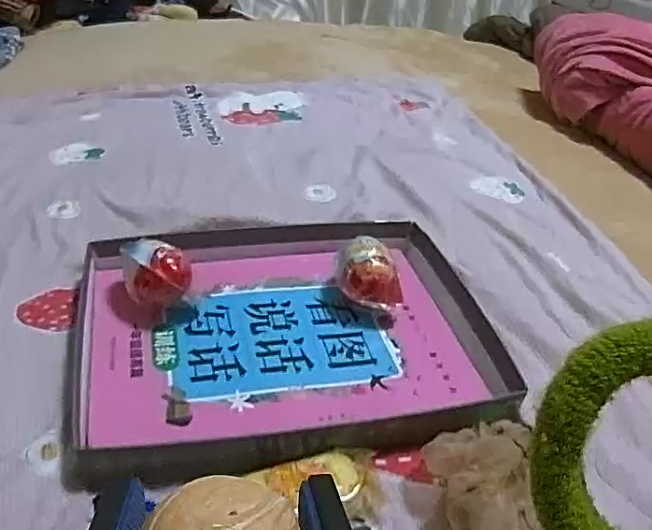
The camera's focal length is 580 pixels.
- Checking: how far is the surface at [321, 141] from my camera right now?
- about 74.2 centimeters
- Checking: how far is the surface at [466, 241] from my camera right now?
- about 58.7 centimeters
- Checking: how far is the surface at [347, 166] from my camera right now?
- about 68.7 centimeters
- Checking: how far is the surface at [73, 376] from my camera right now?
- about 35.0 centimeters
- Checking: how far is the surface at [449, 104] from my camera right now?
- about 97.4 centimeters
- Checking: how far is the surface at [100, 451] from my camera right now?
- about 30.1 centimeters
